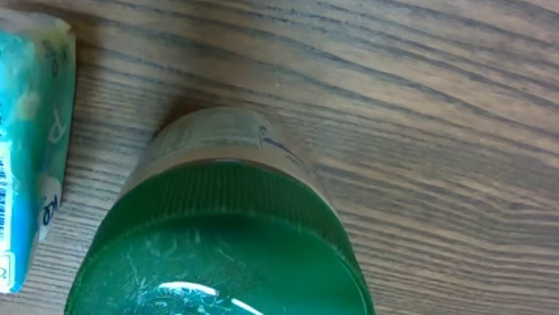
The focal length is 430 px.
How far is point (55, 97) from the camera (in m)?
0.121
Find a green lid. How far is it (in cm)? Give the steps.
Location: (220, 314)
Edge pixels: (69, 295), (368, 295)
Span in pixels = 368 - 69 = 299 px
Actual span ~ 5.9 cm
Distance = focal length * actual span / span in pixels = 430 * 5.9 / 299 = 8.5 cm
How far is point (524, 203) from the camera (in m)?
0.170
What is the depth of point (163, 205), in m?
0.080
